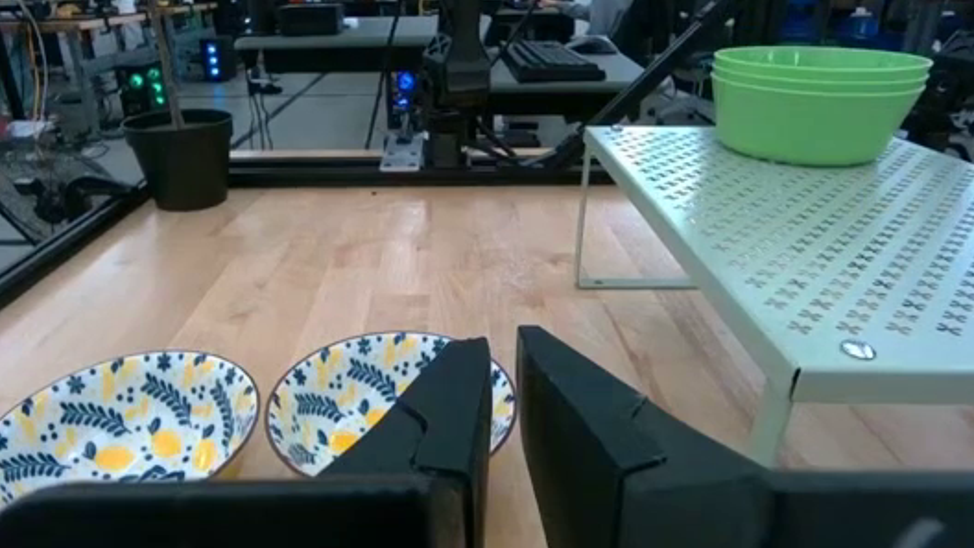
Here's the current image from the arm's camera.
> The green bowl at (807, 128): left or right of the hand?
right
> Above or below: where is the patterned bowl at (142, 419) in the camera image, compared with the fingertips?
below
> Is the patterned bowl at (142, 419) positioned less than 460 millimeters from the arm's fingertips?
yes
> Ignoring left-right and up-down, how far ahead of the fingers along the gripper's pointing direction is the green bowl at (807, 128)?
25.7 centimeters
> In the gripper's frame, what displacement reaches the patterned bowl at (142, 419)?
17.1 centimeters left, 14.4 centimeters down, 17.1 centimeters forward
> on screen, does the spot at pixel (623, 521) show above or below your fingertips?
below
